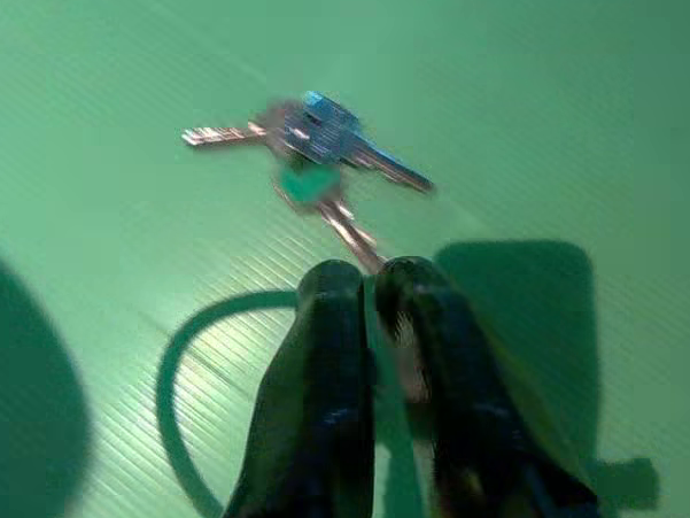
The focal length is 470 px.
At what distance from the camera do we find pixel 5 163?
139 millimetres

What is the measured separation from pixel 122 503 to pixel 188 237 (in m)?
0.075

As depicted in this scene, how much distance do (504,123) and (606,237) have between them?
47 mm

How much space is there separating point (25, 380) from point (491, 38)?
176mm

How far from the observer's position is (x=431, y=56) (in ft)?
0.482

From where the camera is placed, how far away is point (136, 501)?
126 millimetres

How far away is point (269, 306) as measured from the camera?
0.135 meters

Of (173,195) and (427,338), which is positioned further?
(173,195)

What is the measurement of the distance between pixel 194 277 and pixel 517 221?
98 millimetres

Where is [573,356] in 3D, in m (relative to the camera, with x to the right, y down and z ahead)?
(0.067, 0.029, 0.135)

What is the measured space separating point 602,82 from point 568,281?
6.7 centimetres

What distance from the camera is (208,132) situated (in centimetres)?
14.1

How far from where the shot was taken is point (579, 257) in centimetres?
13.9

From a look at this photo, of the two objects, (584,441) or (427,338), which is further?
(584,441)

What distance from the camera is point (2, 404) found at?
12.9 cm

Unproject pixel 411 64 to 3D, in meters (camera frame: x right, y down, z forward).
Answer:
(0.021, -0.062, 0.146)

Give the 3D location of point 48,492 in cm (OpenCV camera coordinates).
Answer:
(-8.1, 6.4, 12.6)

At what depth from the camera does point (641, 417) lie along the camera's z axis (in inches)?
5.22

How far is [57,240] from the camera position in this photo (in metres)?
0.136

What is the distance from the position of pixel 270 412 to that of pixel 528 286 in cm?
9.9

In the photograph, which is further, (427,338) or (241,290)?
(241,290)
